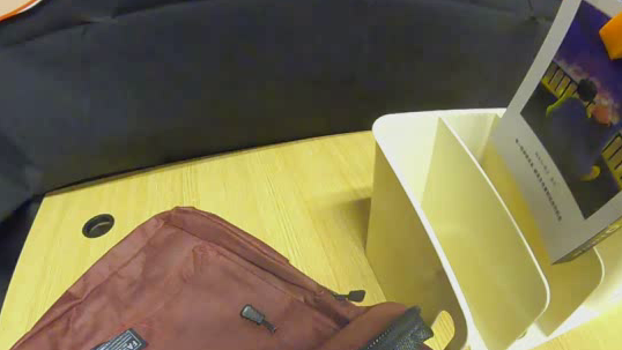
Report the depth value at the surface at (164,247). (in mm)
The camera is 340 millimetres from the surface at (164,247).
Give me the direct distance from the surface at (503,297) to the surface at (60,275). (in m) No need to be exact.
Straight line: 0.57 metres.
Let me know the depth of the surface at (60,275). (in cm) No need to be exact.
It's roughly 44 centimetres from the lens.
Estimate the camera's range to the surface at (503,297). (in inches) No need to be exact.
I'd say 12 inches.
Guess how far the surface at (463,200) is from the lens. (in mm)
The depth is 374 millimetres.
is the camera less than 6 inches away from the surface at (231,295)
no
